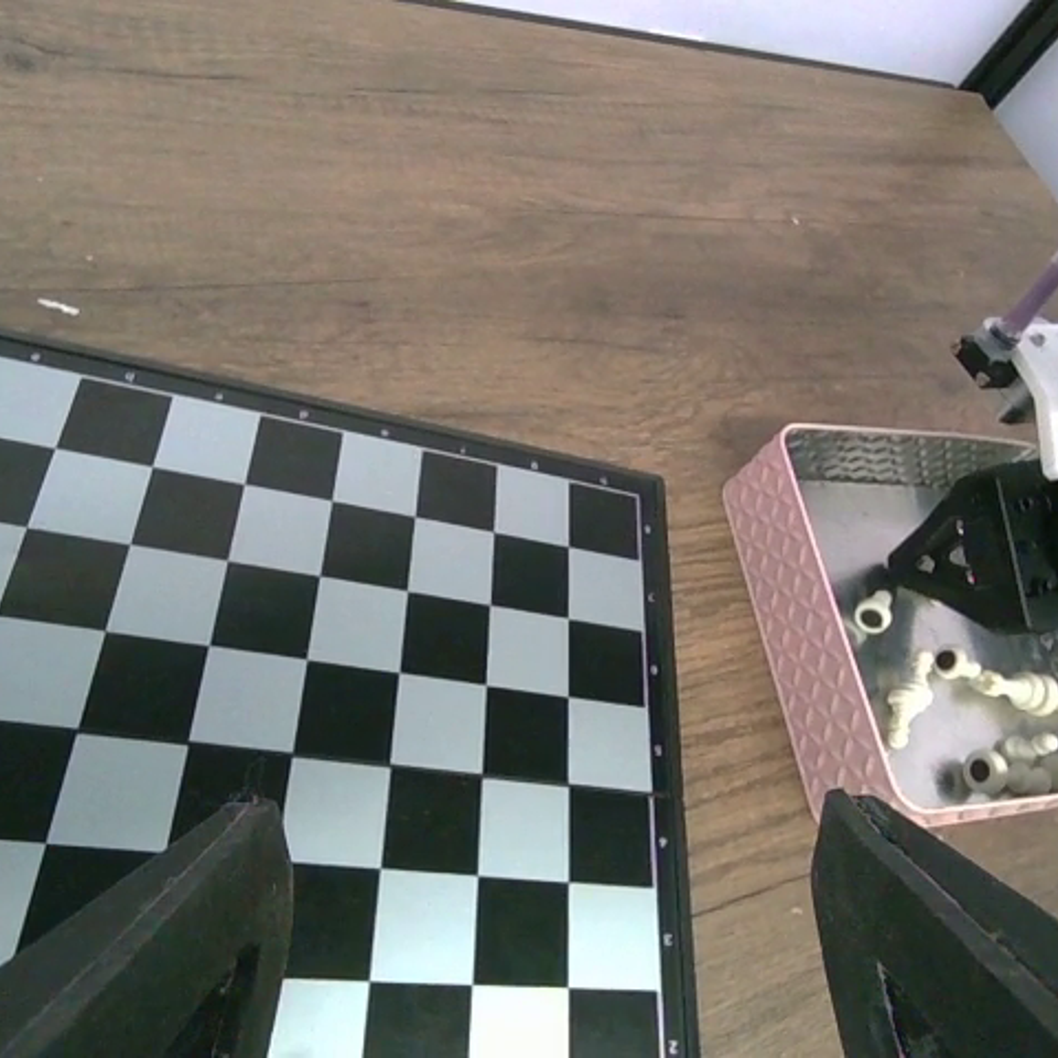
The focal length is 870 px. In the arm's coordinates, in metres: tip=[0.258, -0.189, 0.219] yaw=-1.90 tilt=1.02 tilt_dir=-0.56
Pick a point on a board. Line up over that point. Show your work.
Board: at (146, 594)
Going straight down, the gripper lands at: (324, 979)
Gap right in the image ≈ -0.072 m
Gap up in the image ≈ 0.112 m
Image right, in the arm's axes = (cos(yaw), sin(yaw)) = (cos(-1.90), sin(-1.90)) = (-0.323, -0.946)
Image up, in the arm's axes = (-sin(yaw), cos(yaw)) = (0.946, -0.323)
Move = gap right · image right + gap up · image up = -0.072 · (-0.323, -0.946) + 0.112 · (0.946, -0.323) = (0.129, 0.032) m
Target = tip + move = (0.258, -0.189) + (0.129, 0.032) = (0.387, -0.157) m
Length of the move = √(0.129² + 0.032²) = 0.133 m
Lined up before moving (within 0.02 m)? 0.133 ≥ 0.02, so no
